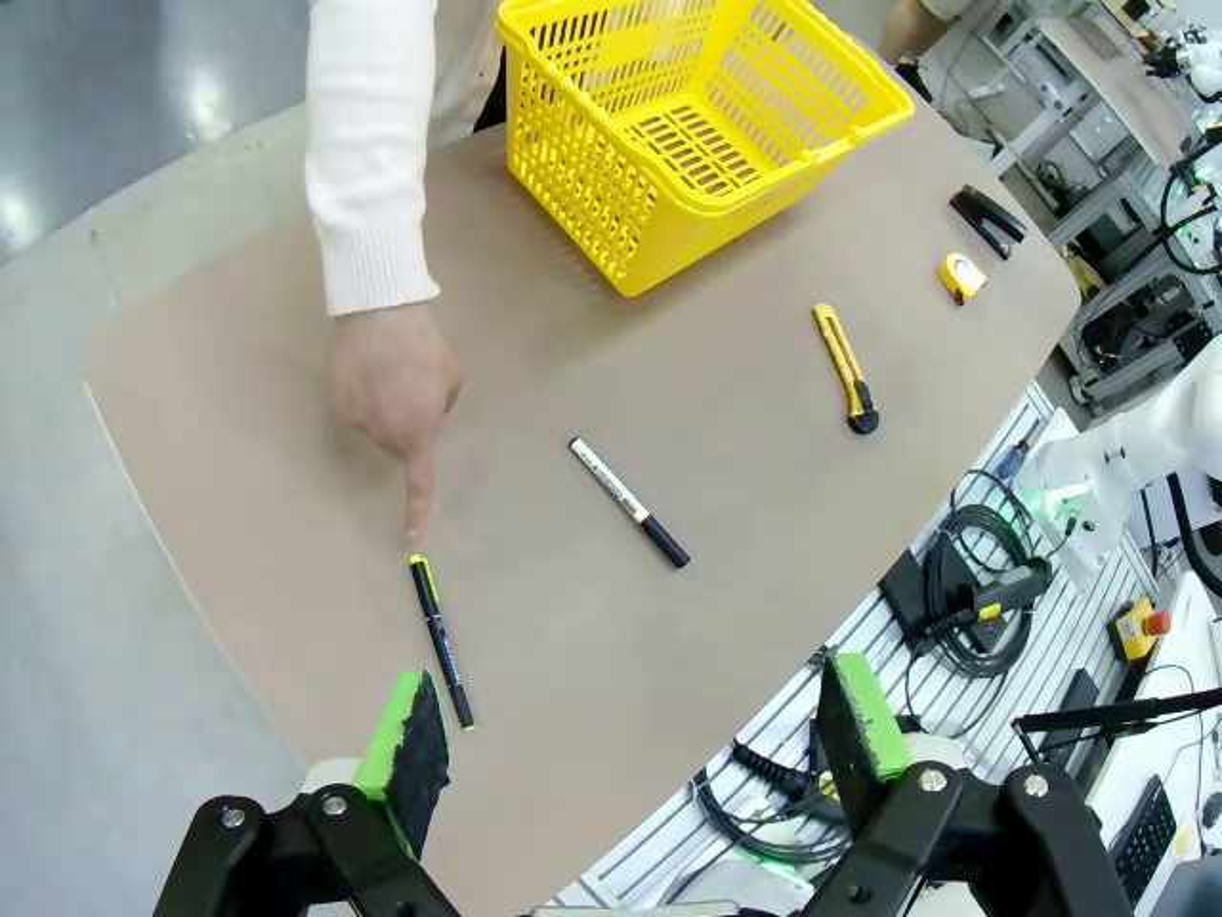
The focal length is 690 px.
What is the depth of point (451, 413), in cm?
54.7
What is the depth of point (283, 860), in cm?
8.7
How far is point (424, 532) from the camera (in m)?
0.51
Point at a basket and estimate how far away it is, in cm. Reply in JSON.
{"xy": [673, 123], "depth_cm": 72.2}
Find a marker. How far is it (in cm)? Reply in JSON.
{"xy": [634, 507], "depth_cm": 55.7}
